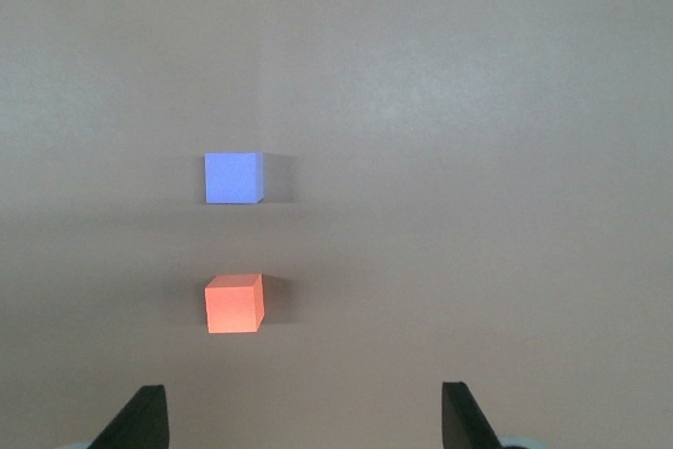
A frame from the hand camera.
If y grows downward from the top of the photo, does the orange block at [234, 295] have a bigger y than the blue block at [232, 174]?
yes
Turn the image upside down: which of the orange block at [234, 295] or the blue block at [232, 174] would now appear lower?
the blue block
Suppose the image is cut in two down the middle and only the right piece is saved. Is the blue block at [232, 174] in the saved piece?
no
